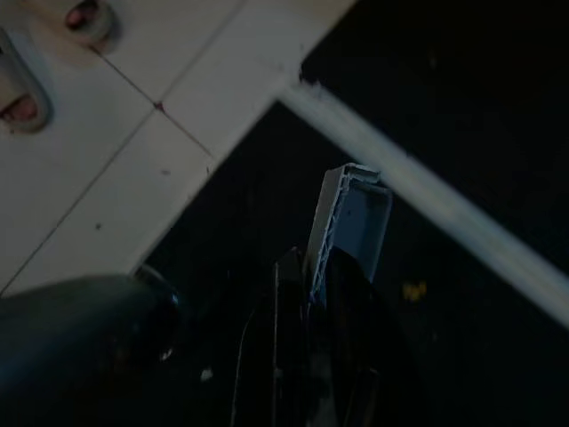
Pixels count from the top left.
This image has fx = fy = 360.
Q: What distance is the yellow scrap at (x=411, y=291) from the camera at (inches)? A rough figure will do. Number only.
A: 25
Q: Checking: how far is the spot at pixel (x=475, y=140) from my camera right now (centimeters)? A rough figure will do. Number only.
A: 64
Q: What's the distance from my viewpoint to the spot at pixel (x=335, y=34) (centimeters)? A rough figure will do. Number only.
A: 70
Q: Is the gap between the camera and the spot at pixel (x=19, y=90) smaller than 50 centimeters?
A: no
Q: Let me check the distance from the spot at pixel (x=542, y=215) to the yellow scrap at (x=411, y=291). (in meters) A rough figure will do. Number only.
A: 0.26
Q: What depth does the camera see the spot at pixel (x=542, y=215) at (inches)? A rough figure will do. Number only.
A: 24
